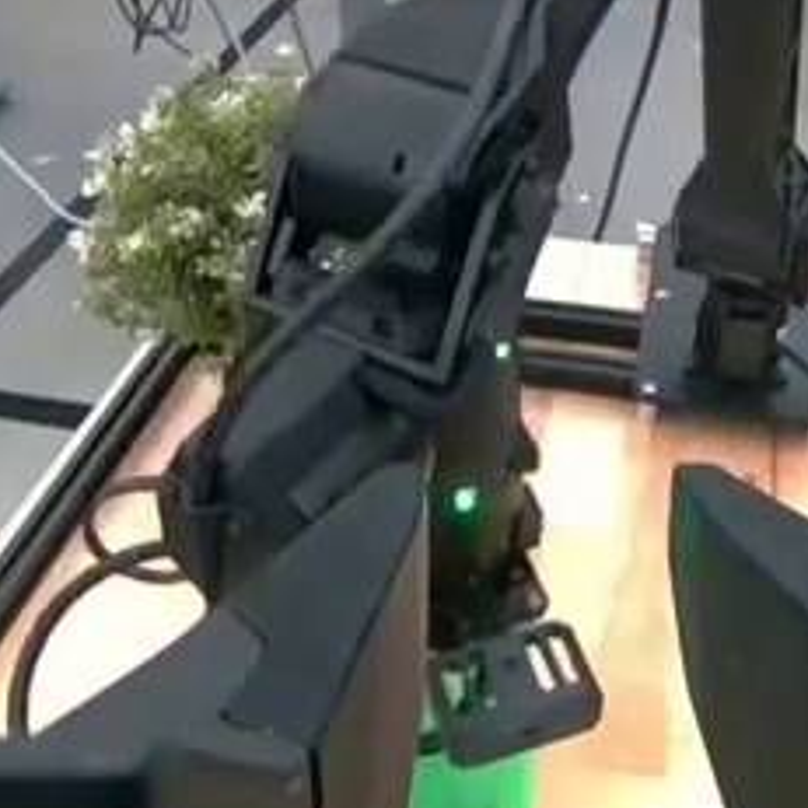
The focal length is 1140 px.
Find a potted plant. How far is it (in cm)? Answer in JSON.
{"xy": [180, 169], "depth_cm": 60.7}
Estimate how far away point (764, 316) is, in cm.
69.4
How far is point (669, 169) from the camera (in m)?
2.85
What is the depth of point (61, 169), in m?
2.82
